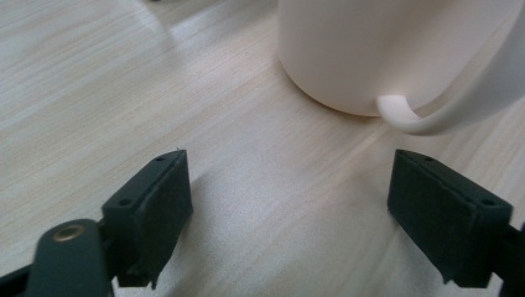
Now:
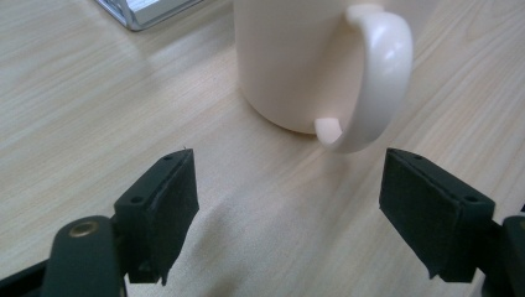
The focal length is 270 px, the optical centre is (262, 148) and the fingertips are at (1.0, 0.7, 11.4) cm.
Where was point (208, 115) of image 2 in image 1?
[242, 93]
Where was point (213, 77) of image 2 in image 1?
[245, 51]
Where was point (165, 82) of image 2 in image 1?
[191, 55]
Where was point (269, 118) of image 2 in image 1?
[314, 96]
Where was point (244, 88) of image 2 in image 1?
[284, 61]
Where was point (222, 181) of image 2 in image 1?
[261, 169]
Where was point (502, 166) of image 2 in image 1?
out of view
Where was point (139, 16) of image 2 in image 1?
out of view
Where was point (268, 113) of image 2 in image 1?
[313, 90]
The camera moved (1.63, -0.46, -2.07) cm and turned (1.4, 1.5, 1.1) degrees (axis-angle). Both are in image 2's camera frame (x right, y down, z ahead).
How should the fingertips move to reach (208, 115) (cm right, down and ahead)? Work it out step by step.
Same point in image 1: (242, 93)
Lens distortion: small
Without the rotation = (242, 93) rotated by (-1.4, -1.5, -1.1) degrees = (234, 100)
Shift in x = 234 - 208 = 26 px
Pixels from centre = 234 - 262 = -28 px
Depth = (focal length · move right - pixels from centre · move ahead) / shift = (270 · 1.63 - (-28) · (-2.07)) / 26 = (440.1 - 57.96) / 26 = 382.14 / 26 = 14.7 cm
Right of the camera = (x - centre x) · depth / focal length = (208 - 262) · 14.7 / 270 = -2.9 cm
Down from the camera = (y - centre y) · depth / focal length = (115 - 148) · 14.7 / 270 = -1.8 cm
From the fingertips = (right, down, depth) - fingertips = (-2.9, -1.8, 14.7) - (1.0, 0.7, 11.4) = (-3.9, -2.5, 3.3) cm
Between the fingers? no
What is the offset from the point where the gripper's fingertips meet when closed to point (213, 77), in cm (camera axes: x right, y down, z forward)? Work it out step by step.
Same point in image 1: (245, 51)
Lens distortion: small
Without the rotation = (245, 51) rotated by (-1.4, -1.5, -1.1) degrees = (236, 59)
Shift in x = 236 - 213 = 23 px
Pixels from centre = 236 - 262 = -26 px
Depth = (focal length · move right - pixels from centre · move ahead) / shift = (270 · 1.63 - (-26) · (-2.07)) / 23 = (440.1 - 53.82) / 23 = 386.28 / 23 = 16.8 cm
Right of the camera = (x - centre x) · depth / focal length = (213 - 262) · 16.8 / 270 = -3.0 cm
Down from the camera = (y - centre y) · depth / focal length = (77 - 148) · 16.8 / 270 = -4.4 cm
From the fingertips = (right, down, depth) - fingertips = (-3.0, -4.4, 16.8) - (1.0, 0.7, 11.4) = (-4.0, -5.1, 5.4) cm
Between the fingers? no
